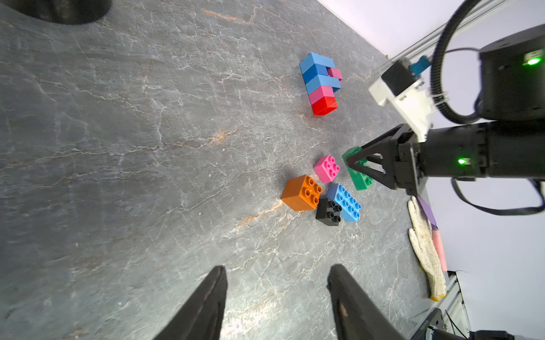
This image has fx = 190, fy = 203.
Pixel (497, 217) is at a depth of 54.8 centimetres.
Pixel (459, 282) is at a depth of 60.8 centimetres.
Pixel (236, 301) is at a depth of 20.2 centimetres.
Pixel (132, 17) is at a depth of 20.3 centimetres.
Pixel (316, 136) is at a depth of 34.4 centimetres.
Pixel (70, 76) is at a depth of 16.3 centimetres.
